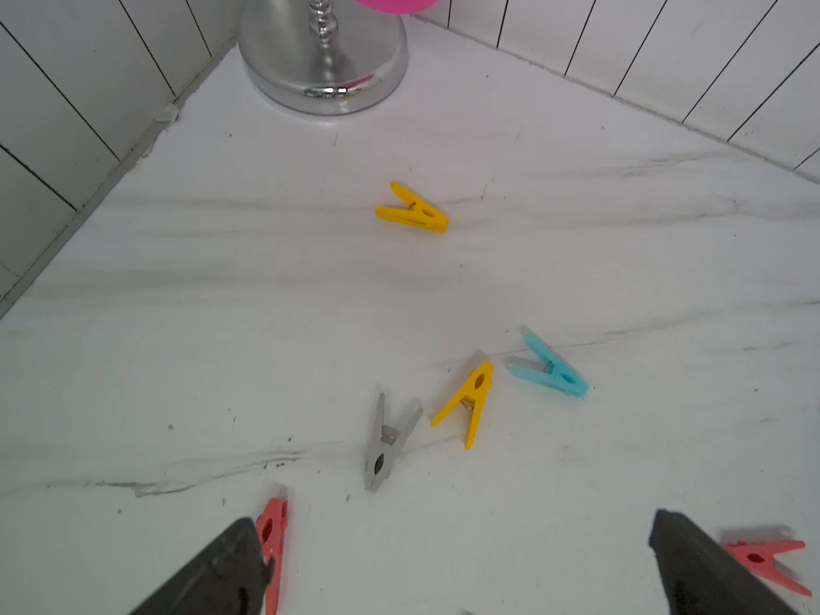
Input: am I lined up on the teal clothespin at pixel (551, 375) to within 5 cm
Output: No.
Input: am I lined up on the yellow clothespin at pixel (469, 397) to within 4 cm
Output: No.
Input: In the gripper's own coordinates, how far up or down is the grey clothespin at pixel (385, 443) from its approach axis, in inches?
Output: The up/down offset of the grey clothespin at pixel (385, 443) from the tool axis, in gripper coordinates, is 4.0 in down.
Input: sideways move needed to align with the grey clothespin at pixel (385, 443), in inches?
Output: Best guess: 1.5 in to the left.
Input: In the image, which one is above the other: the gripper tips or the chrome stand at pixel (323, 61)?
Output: In the image, the chrome stand at pixel (323, 61) is above the gripper tips.
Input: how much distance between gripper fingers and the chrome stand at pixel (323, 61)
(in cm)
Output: approx 37.4 cm
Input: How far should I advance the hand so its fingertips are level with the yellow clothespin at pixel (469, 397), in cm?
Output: Looks like 15.4 cm.
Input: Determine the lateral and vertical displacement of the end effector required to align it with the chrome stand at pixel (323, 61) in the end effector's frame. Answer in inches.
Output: To line the gripper up with the chrome stand at pixel (323, 61) in its own frame, it should move 4.2 in to the left and 4.2 in up.
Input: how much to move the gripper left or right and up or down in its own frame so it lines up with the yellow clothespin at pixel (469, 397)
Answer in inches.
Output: It's 0.7 in to the right and 3.5 in down.
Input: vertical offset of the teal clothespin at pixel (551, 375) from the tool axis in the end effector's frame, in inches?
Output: The TCP, moving up or down in the gripper frame to center on the teal clothespin at pixel (551, 375), needs to go 3.3 in down.
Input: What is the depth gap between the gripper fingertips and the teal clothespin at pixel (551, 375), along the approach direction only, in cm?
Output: Estimated 17.0 cm.
